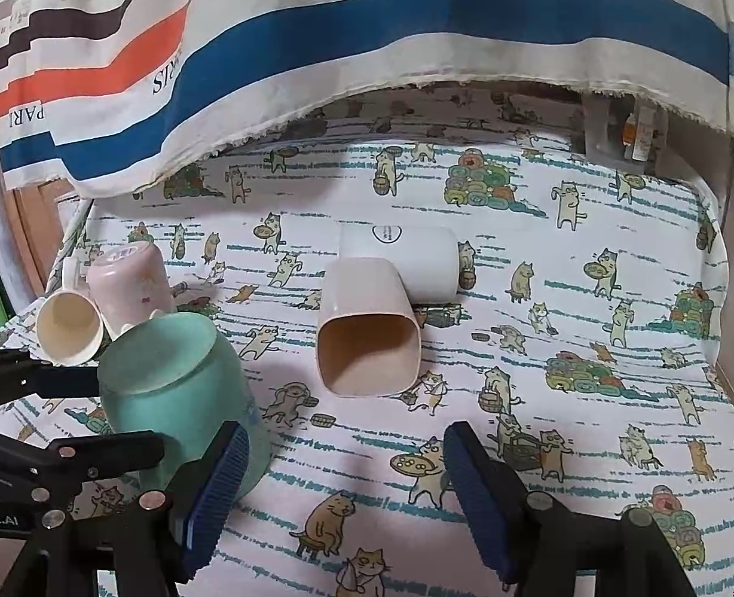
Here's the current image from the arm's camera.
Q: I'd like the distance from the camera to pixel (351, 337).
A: 29.3 centimetres
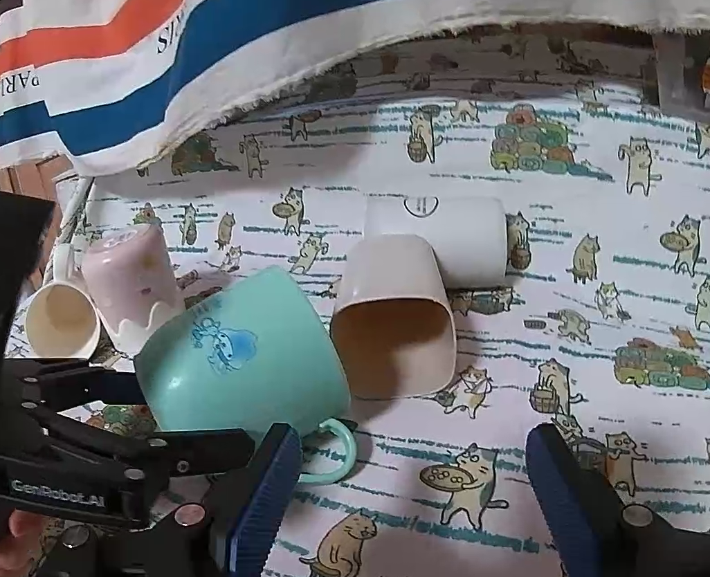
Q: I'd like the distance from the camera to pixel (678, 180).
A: 27.6 centimetres
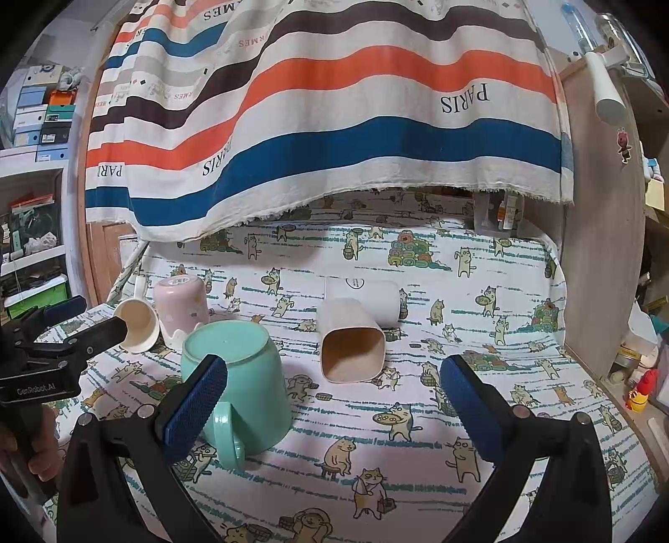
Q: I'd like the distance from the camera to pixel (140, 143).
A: 40.5 centimetres
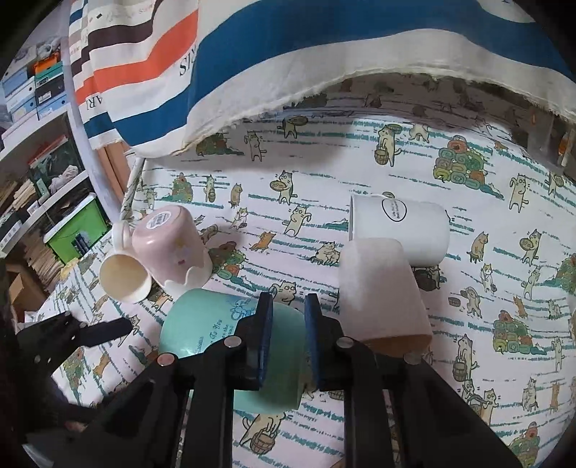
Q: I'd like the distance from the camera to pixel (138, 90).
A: 27.2 centimetres
